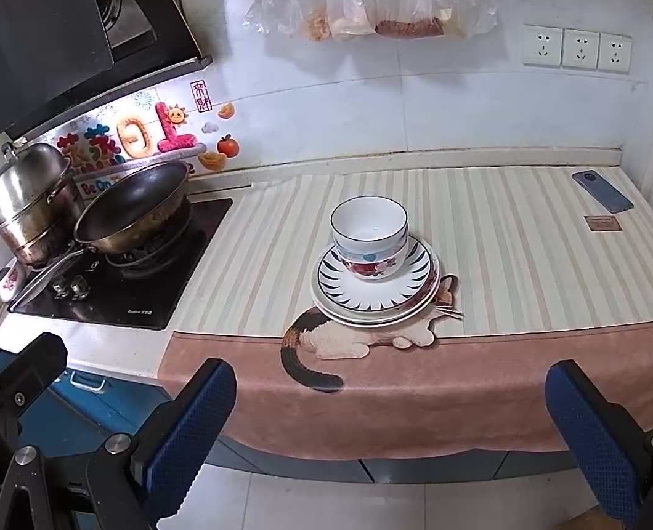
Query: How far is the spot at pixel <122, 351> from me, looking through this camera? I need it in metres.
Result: Estimated at 0.638 m.
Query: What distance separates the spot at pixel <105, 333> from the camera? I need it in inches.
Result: 26.8 in, roughly.
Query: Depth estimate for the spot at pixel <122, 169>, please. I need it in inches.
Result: Depth: 39.7 in.
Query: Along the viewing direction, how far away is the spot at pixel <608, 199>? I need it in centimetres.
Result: Maybe 63.8 cm.
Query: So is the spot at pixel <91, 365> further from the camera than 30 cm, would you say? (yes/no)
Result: Yes
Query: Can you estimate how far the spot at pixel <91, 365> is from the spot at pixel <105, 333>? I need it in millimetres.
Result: Somewhere around 75 mm.
